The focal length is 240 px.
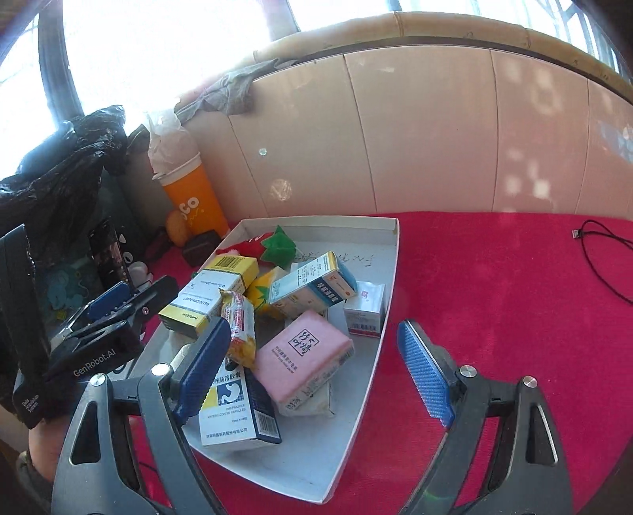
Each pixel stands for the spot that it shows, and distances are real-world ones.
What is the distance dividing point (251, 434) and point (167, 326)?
0.14 metres

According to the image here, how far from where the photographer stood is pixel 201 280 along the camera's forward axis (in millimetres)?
244

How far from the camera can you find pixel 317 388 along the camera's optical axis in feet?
0.56

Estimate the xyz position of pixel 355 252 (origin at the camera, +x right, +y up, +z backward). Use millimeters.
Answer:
(56, 8, -321)

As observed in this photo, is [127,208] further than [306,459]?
Yes

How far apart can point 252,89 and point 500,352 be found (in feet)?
1.45

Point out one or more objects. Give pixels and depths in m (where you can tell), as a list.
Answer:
- black cable (588, 259)
- tray (390, 285)
- tiled wall (435, 134): 0.268 m
- small white box (365, 309): 0.196 m
- pink box (304, 356): 0.168 m

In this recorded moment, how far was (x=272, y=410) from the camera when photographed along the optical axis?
189mm

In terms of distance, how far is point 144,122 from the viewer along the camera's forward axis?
25.3 cm

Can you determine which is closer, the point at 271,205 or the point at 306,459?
the point at 306,459

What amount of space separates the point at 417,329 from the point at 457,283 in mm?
185

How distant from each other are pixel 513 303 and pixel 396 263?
0.15 m

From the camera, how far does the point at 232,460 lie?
0.16m

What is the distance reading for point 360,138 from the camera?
30.6 cm

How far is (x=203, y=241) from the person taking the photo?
1.246 feet

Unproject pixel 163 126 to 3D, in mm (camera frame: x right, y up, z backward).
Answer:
(-219, 195, -270)

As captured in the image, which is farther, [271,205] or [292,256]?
[271,205]

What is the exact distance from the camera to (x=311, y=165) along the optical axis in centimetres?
35.5
